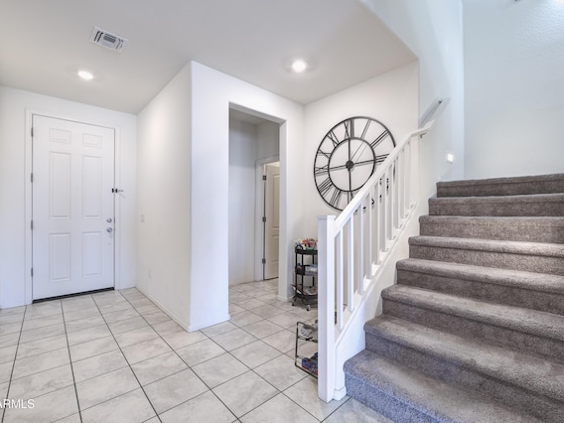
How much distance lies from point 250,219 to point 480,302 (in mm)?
3302

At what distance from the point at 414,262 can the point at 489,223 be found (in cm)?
66

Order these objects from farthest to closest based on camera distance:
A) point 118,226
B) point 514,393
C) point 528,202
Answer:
point 118,226
point 528,202
point 514,393

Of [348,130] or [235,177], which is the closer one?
[348,130]

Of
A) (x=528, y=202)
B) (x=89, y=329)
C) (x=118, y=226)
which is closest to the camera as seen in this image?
(x=528, y=202)

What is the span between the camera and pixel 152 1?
1.90 meters

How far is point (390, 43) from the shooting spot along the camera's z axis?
7.70 feet

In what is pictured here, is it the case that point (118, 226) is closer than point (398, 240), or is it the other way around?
point (398, 240)

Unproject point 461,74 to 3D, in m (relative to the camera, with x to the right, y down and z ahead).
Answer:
(2.47, -1.88, 3.76)

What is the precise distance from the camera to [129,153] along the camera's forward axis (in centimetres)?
404

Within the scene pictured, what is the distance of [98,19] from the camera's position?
2.06m

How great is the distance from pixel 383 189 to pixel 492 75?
2.84 meters

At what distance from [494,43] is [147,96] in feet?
14.9

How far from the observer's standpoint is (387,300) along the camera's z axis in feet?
6.66

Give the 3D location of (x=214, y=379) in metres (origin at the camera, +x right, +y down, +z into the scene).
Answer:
(-0.46, 1.14, 1.85)

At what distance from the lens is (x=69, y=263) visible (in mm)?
3607

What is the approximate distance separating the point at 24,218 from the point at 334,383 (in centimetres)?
393

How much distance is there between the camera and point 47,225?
3470 mm

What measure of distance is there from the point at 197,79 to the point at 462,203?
2.77 metres

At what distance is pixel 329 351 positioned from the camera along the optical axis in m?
1.62

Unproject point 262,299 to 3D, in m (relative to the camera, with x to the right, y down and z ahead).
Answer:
(-0.25, 1.15, 3.56)

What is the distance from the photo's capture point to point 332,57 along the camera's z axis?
256 centimetres

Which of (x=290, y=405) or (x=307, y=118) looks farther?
(x=307, y=118)
